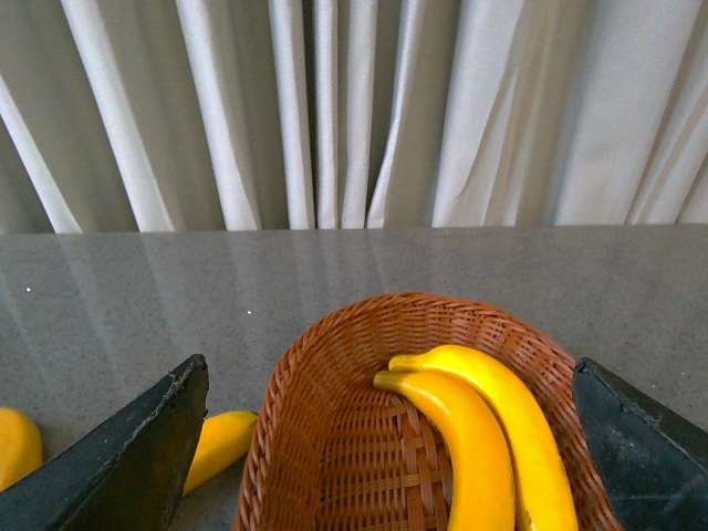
Should a planner that only sees the right half of the picture be able to grasp the banana at (482, 481)? -> yes
Does the banana at (482, 481) lie within pixel columns width / 2 to width? -> yes
